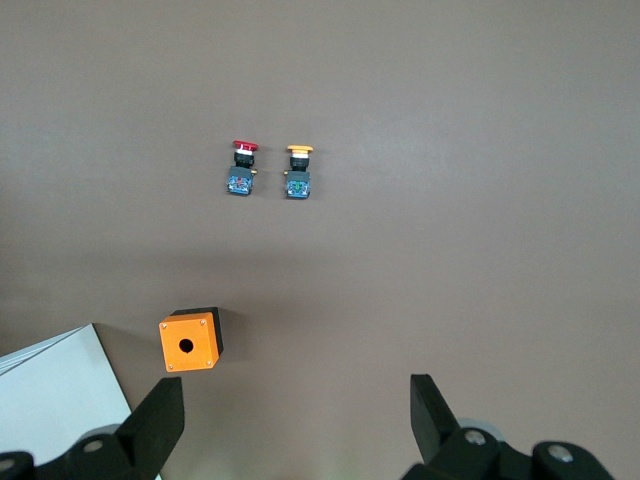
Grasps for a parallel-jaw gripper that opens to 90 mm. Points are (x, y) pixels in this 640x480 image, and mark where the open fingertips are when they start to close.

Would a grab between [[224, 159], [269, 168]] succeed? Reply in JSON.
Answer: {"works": true}

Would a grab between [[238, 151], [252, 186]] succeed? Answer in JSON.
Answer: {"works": false, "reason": "too_narrow"}

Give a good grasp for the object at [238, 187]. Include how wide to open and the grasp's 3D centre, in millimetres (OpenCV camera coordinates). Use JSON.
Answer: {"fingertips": [[227, 166], [263, 171]], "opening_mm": 56, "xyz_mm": [-117, -111, 592]}

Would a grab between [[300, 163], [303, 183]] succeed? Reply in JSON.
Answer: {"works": false, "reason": "too_narrow"}

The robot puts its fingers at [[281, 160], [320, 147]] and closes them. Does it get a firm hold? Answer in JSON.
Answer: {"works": true}

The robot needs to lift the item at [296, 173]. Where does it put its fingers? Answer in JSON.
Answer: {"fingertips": [[282, 172], [316, 174]]}

